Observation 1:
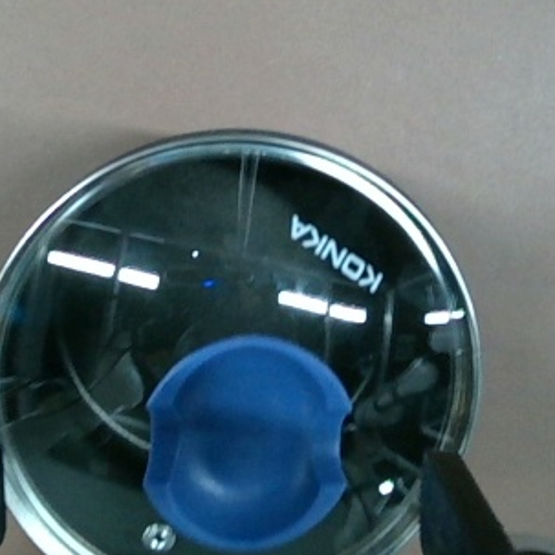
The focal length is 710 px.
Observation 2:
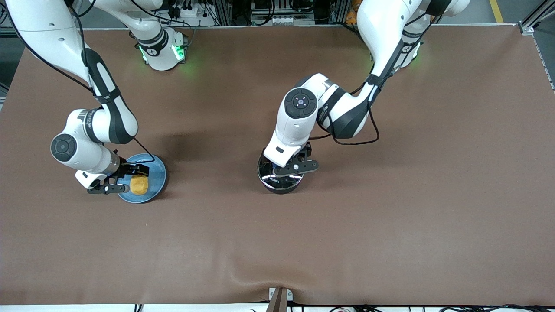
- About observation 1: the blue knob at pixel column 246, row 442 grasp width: 1.9 inches.
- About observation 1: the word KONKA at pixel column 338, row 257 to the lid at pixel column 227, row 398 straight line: 2.7 inches.
